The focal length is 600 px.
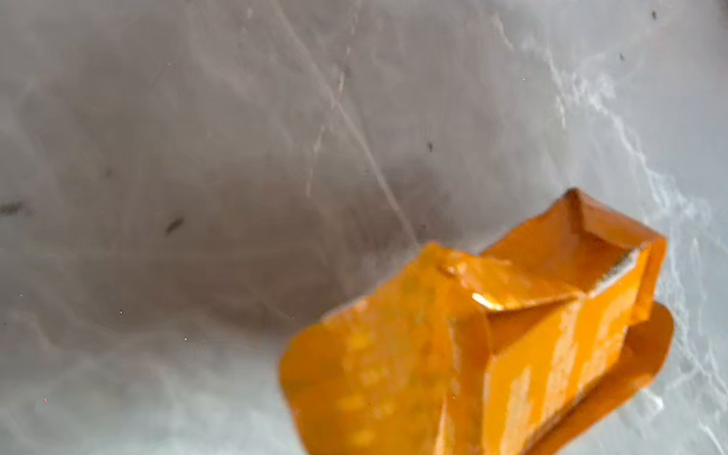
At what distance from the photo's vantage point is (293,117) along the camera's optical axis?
11.5 cm

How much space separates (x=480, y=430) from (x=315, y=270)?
4.7 cm

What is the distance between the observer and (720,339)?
174 mm

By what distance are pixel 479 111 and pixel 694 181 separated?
74 millimetres

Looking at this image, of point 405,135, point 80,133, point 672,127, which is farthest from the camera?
point 672,127

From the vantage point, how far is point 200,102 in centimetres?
10.9

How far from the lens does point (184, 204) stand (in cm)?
11.1

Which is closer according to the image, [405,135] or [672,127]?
[405,135]

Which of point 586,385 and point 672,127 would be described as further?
point 672,127

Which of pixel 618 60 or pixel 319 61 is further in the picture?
pixel 618 60

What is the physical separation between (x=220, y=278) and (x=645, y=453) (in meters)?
0.131

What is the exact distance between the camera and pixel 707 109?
6.13 inches

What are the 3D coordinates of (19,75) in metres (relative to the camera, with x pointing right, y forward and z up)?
(-0.054, 0.099, 0.023)

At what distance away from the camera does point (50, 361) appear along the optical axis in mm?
108

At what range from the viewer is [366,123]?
0.121 m

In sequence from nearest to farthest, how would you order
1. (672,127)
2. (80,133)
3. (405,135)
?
(80,133), (405,135), (672,127)

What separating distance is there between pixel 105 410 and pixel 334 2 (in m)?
0.082

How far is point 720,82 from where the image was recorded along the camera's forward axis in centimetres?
15.6

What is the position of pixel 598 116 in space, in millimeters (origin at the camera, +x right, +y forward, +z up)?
(58, 142, 26)

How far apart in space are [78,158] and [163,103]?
0.053ft

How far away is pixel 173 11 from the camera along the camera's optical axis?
4.11 inches

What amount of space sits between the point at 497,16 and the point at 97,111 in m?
0.082

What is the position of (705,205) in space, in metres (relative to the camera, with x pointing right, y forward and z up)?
(0.097, 0.162, 0.006)
